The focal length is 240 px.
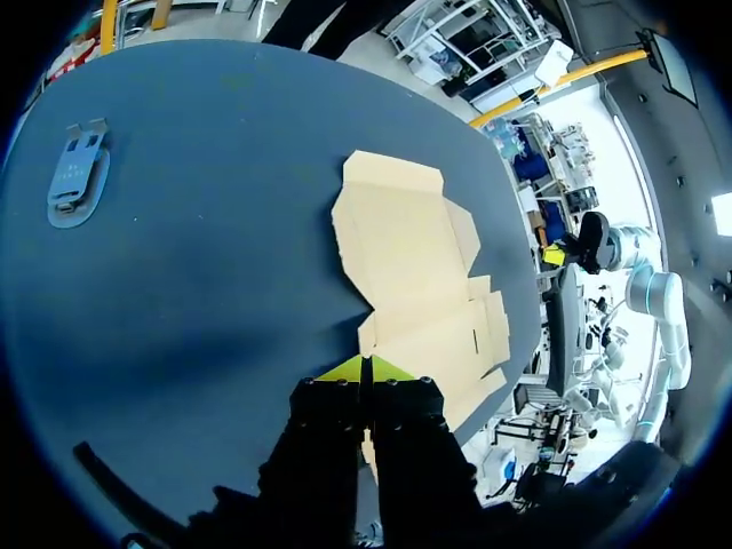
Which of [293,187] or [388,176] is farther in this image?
[388,176]

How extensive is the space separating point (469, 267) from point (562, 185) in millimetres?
4269

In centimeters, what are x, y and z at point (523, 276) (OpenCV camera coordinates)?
(41.6, 2.2, 55.2)

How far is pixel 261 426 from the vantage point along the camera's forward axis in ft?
0.515

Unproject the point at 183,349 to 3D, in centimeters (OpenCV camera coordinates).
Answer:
(-14.0, 6.2, 13.7)

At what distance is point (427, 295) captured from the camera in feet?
0.975

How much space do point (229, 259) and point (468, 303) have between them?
329 millimetres

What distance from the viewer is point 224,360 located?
6.09 inches

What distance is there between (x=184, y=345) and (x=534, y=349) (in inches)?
30.75

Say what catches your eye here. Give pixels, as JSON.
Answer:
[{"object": "grey metal phone stand", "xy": [79, 172]}]

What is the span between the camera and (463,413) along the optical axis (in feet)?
0.972

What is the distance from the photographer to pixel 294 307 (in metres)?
0.199

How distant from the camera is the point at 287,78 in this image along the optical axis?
0.233 metres

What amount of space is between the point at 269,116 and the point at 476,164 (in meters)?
0.475

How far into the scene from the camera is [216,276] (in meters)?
0.164

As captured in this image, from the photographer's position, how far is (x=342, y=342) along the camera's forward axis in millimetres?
219

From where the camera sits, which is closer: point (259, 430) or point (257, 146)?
point (259, 430)
